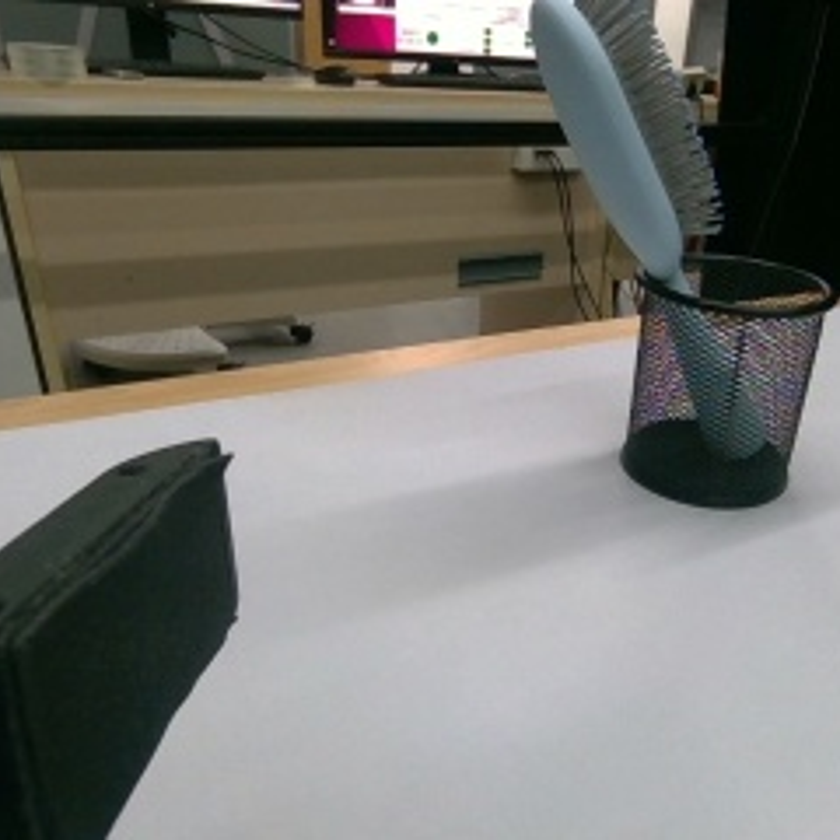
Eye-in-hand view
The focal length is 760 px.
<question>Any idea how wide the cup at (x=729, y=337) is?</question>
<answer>About 76 mm across.</answer>
